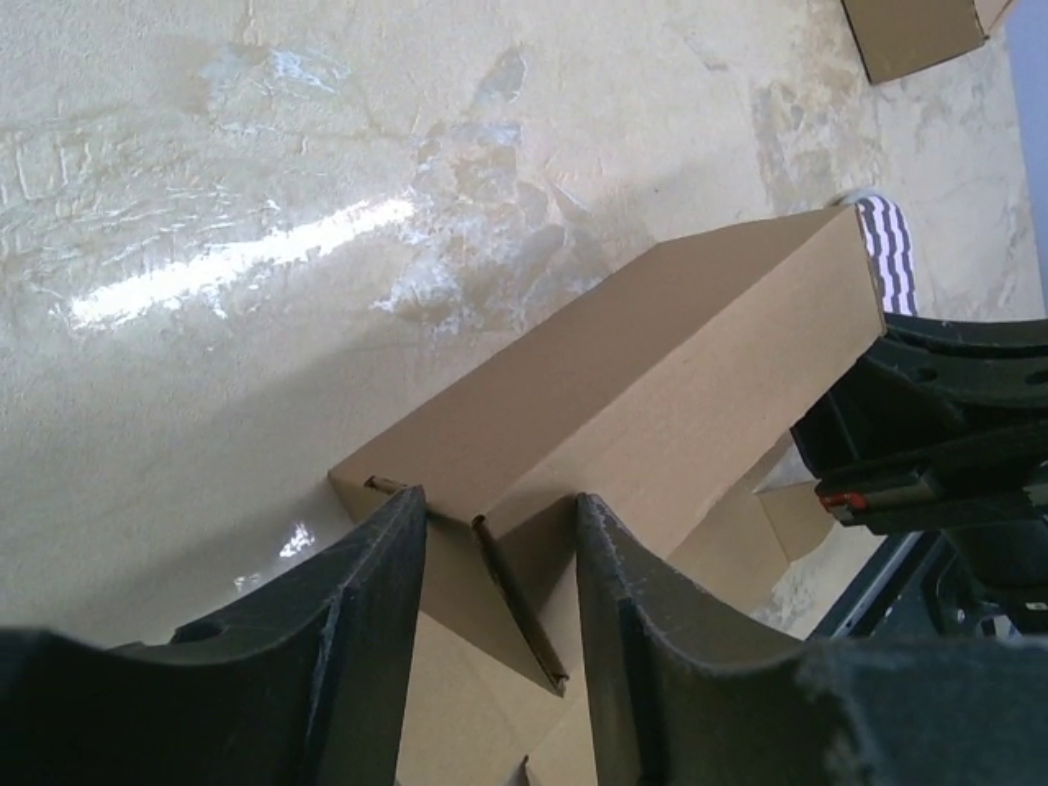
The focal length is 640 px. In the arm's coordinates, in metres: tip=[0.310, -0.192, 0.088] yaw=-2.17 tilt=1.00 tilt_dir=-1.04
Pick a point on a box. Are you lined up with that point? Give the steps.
Box: at (904, 36)
Spot straight below the gripper: (499, 503)
Error right in the picture ~ 0.311 m
Error up in the picture ~ 0.244 m
Picture right, in the arm's axes = (cos(yaw), sin(yaw)) = (cos(-2.17), sin(-2.17)) = (-0.564, -0.826)
Picture up, in the arm's axes = (-sin(yaw), cos(yaw)) = (0.826, -0.564)
Move = error right * picture right + error up * picture up = 0.311 * (-0.564, -0.826) + 0.244 * (0.826, -0.564) = (0.026, -0.395) m
Target = tip + move = (0.310, -0.192) + (0.026, -0.395) = (0.336, -0.587) m
Distance to move = sqrt(0.026**2 + (-0.395)**2) = 0.396 m
Lined up (within 0.02 m)? 0.396 >= 0.02, so no
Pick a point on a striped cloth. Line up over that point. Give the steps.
Striped cloth: at (889, 244)
Spot straight below the gripper: (499, 503)
Error right in the picture ~ 0.311 m
Error up in the picture ~ 0.123 m
Picture right, in the arm's axes = (cos(yaw), sin(yaw)) = (cos(-2.17), sin(-2.17)) = (-0.564, -0.826)
Picture up, in the arm's axes = (-sin(yaw), cos(yaw)) = (0.826, -0.564)
Move = error right * picture right + error up * picture up = 0.311 * (-0.564, -0.826) + 0.123 * (0.826, -0.564) = (-0.074, -0.326) m
Target = tip + move = (0.310, -0.192) + (-0.074, -0.326) = (0.236, -0.518) m
Distance to move = sqrt((-0.074)**2 + (-0.326)**2) = 0.334 m
Lined up before the move (within 0.02 m)? 0.334 >= 0.02, so no
